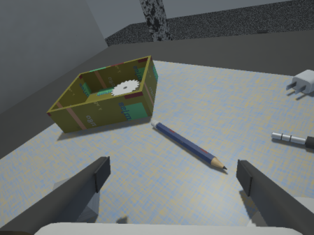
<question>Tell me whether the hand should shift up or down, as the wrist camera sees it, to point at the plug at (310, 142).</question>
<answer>Up.</answer>
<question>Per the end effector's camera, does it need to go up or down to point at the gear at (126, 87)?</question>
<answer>Up.</answer>
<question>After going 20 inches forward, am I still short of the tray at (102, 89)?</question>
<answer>No.</answer>
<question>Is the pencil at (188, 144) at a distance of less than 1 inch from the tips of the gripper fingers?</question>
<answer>No.</answer>
